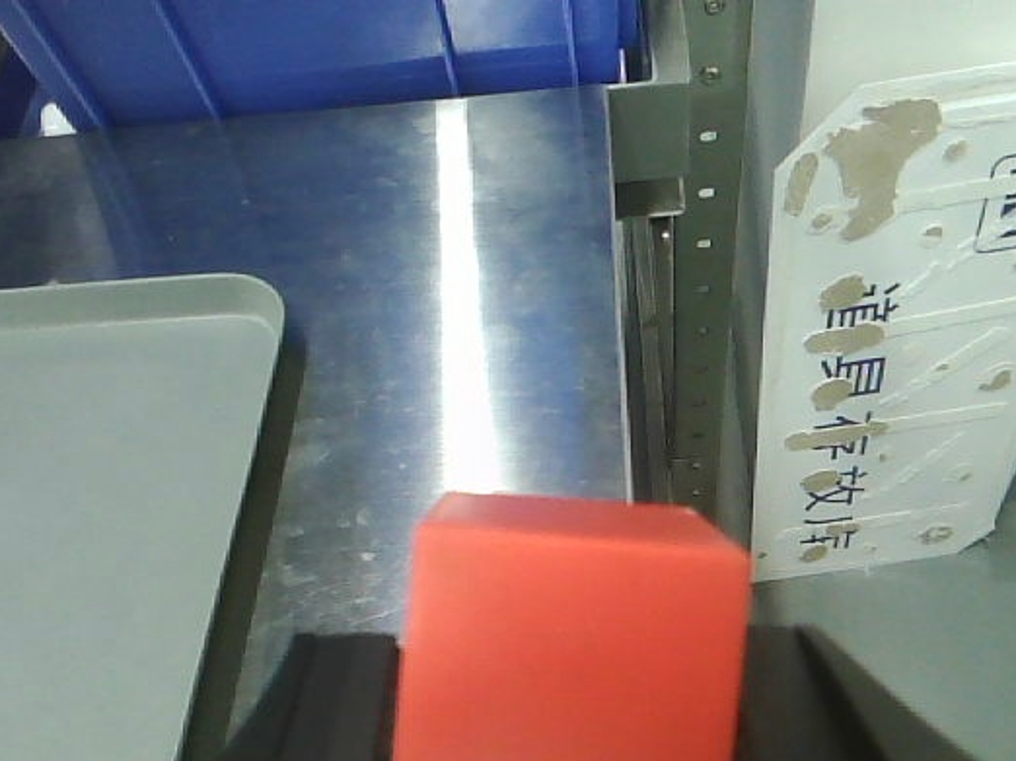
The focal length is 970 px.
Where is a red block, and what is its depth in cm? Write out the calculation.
Position in the image: (573, 666)
Endpoints: (402, 669), (736, 699)
Size in the image = sqrt((736 - 402)^2 + (699 - 669)^2) = 335 px
Real size ≈ 3.2 cm
Depth = focal length * real size / size in the image = 970 * 3.2 / 335 = 9.3 cm
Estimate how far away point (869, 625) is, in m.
1.12
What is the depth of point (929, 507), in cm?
108.6
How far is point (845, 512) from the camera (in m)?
1.08
